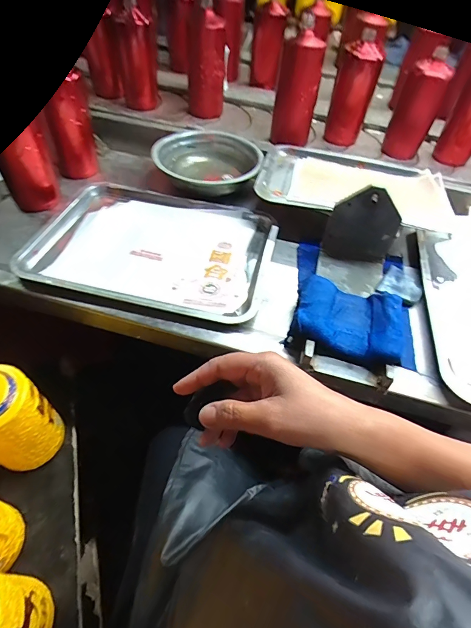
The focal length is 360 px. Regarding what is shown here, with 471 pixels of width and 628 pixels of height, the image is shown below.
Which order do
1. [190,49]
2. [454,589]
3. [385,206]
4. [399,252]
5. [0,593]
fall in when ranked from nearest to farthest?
1. [454,589]
2. [0,593]
3. [385,206]
4. [399,252]
5. [190,49]

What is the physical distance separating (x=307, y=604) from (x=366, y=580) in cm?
3.0

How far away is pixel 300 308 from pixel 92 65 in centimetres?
85.0

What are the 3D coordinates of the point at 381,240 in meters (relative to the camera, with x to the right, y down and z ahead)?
(0.220, -0.110, 0.538)

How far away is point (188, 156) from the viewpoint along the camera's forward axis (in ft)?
2.404

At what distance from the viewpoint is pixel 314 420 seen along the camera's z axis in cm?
25.4

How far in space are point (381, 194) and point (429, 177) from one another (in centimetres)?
25.6

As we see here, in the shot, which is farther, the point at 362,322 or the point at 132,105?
the point at 132,105

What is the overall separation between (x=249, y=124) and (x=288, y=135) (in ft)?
0.382

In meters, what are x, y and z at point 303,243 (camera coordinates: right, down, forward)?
(0.112, -0.115, 0.585)

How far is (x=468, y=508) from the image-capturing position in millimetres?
219

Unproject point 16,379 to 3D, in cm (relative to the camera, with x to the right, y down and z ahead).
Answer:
(-25.8, 7.7, 42.0)

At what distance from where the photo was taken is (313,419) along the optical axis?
0.255m

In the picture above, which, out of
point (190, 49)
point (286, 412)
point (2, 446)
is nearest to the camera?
point (286, 412)

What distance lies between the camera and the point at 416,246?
1.935 ft

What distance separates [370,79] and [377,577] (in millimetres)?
842

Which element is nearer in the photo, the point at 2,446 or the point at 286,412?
the point at 286,412

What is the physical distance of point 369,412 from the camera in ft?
0.901

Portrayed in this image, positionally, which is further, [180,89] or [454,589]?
[180,89]

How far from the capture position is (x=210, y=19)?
74.2 cm

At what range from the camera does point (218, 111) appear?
852 mm

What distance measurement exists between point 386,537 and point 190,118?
928 millimetres

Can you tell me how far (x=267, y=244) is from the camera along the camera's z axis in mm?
565
